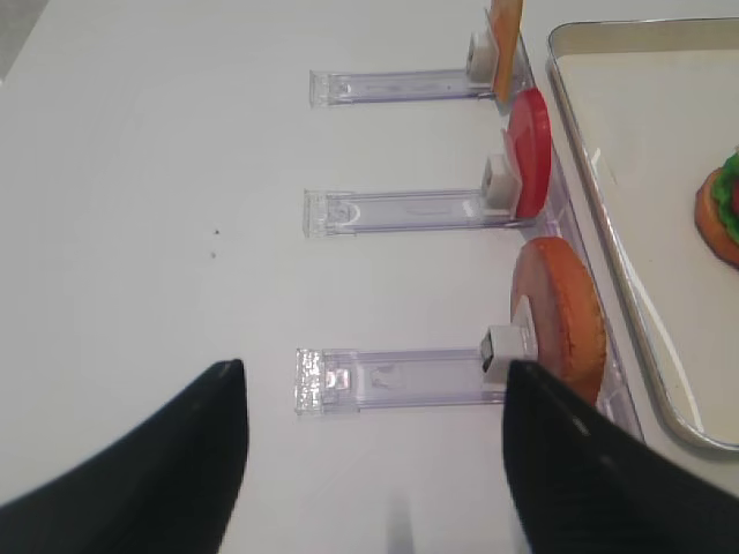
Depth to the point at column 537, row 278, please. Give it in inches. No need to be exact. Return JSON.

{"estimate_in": 11}

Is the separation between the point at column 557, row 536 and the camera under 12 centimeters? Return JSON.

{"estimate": true}

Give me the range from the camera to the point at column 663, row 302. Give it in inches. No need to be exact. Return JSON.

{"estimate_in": 14}

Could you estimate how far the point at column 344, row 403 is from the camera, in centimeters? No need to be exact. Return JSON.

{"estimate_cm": 32}

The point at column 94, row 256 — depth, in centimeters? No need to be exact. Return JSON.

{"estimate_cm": 39}

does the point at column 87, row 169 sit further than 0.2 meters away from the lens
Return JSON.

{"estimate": true}

